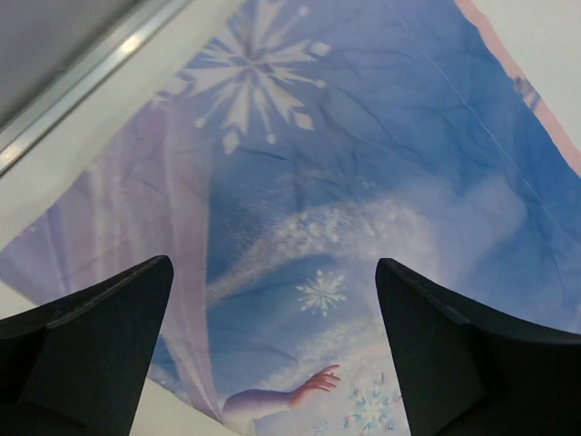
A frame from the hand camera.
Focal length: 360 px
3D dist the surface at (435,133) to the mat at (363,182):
79 mm
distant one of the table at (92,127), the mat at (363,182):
The mat
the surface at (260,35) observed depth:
265 mm
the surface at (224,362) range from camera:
290 mm
